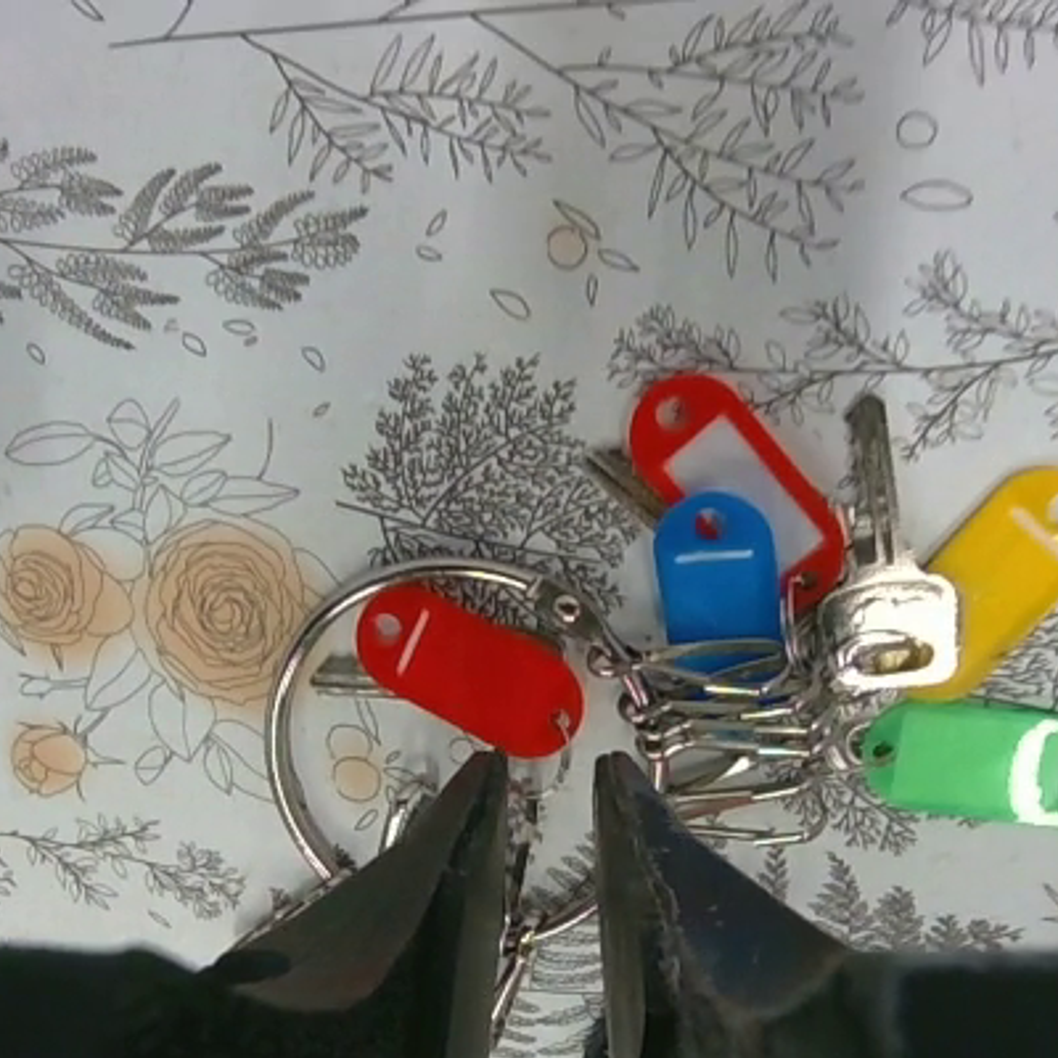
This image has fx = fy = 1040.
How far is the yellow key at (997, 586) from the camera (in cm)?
18.8
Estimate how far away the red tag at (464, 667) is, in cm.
20.7
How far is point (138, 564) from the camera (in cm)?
21.5
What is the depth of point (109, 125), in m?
0.194
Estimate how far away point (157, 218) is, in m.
0.197
